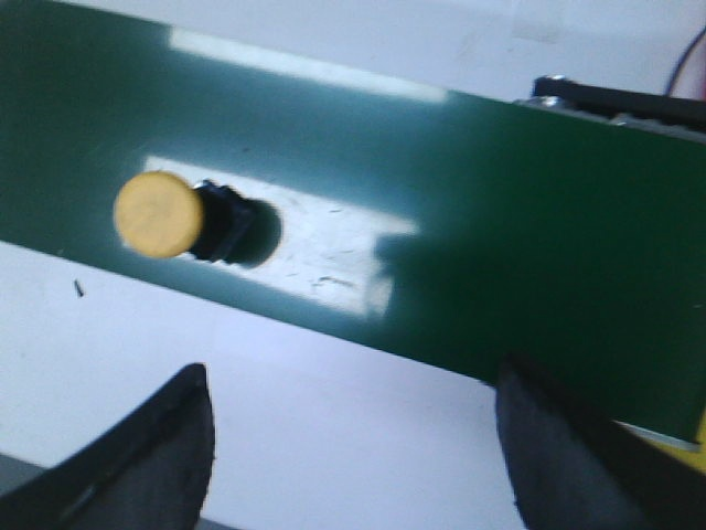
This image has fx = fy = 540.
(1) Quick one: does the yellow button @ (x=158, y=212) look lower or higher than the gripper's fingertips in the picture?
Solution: Higher.
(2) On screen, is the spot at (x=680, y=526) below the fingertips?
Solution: Yes.
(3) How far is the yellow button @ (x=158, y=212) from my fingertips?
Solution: Around 14.8 centimeters.
